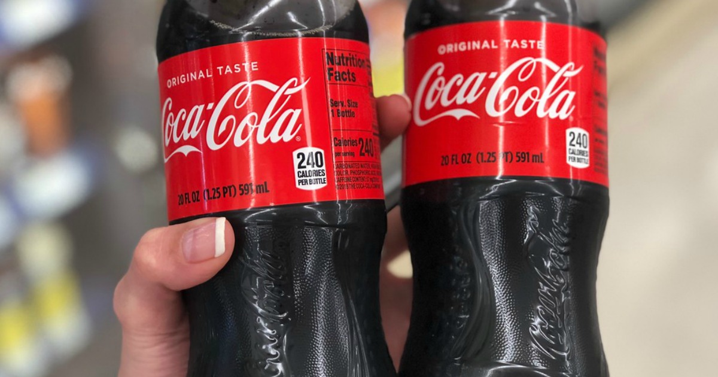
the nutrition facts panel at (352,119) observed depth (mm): 360
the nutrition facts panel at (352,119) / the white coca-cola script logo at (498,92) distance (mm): 52
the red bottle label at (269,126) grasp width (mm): 69
